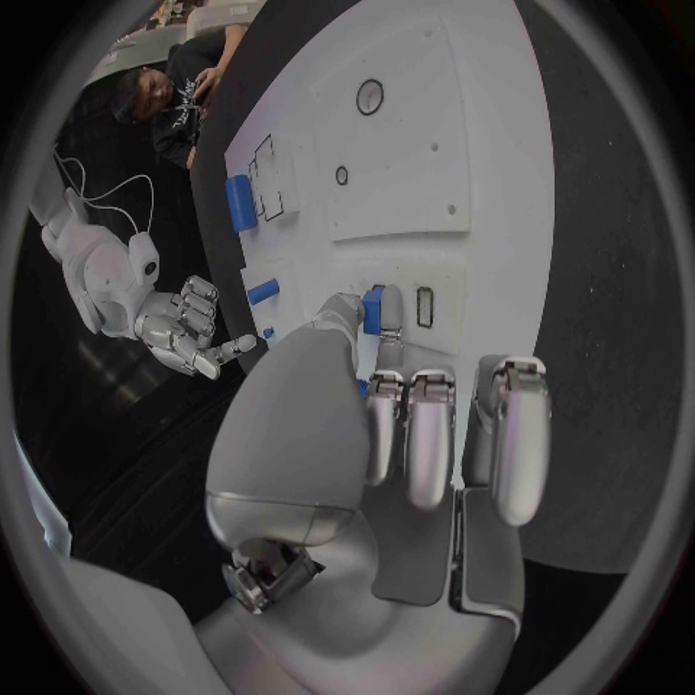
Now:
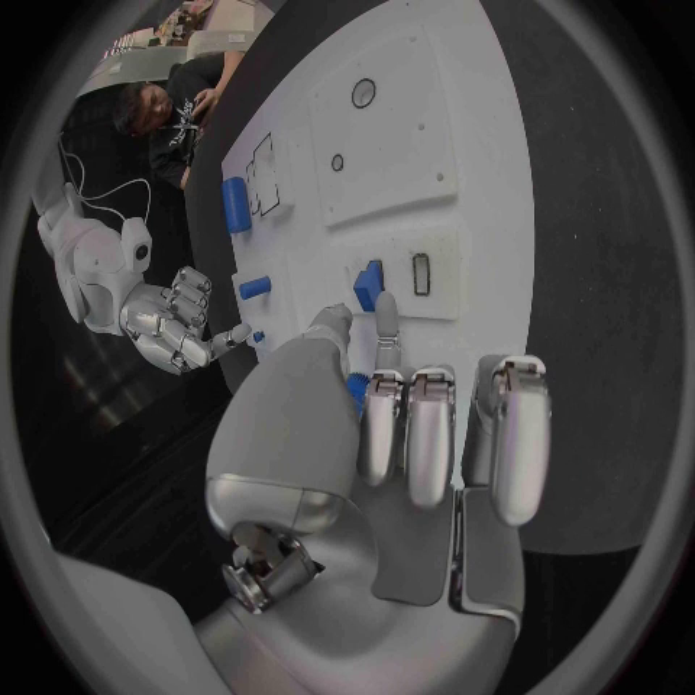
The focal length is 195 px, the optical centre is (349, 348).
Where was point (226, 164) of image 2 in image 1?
[229, 155]
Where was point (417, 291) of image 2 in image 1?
[420, 322]
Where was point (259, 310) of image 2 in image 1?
[268, 310]
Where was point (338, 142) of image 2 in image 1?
[342, 151]
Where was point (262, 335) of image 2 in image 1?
[272, 331]
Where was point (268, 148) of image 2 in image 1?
[269, 150]
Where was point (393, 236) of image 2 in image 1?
[398, 264]
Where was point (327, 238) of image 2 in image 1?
[333, 251]
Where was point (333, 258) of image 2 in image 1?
[339, 274]
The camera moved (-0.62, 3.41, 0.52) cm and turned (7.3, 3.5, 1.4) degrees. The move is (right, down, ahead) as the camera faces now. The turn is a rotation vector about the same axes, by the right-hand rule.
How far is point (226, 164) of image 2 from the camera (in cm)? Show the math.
Same point in image 1: (229, 155)
Lens distortion: too large to triangulate
Estimated depth: about 23.5 cm
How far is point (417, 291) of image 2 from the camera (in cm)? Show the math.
Same point in image 1: (420, 322)
Lens distortion: too large to triangulate
Estimated depth: about 13.3 cm
